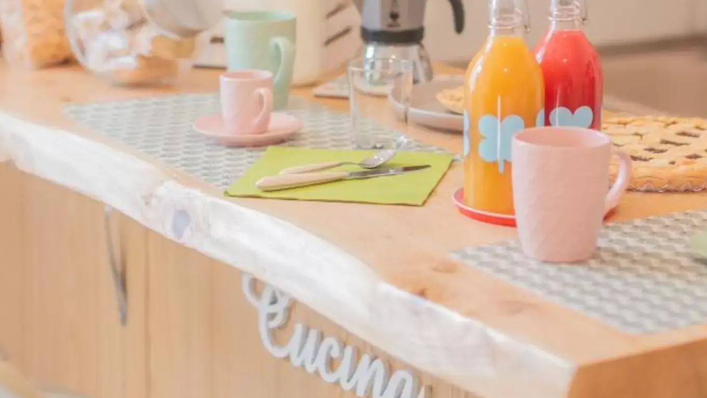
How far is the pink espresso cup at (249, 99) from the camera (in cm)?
213.5
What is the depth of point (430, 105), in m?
2.221
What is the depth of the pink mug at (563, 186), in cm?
170.2
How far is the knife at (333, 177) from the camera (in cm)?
195.2
